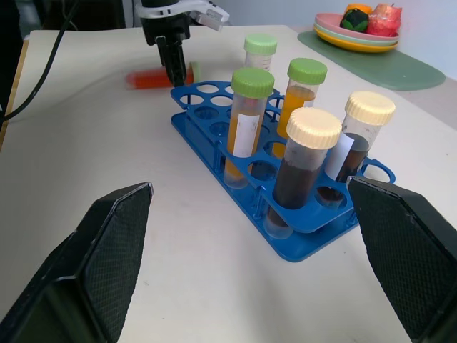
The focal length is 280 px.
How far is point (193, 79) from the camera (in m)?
0.425
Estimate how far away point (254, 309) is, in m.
0.203
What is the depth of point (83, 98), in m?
0.393
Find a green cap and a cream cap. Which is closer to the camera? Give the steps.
Green cap: at (251, 82), depth: about 21.6 cm
Cream cap: at (313, 128), depth: about 17.5 cm
Compare the depths: 17.5 < 21.6
Closer to the camera: cream cap
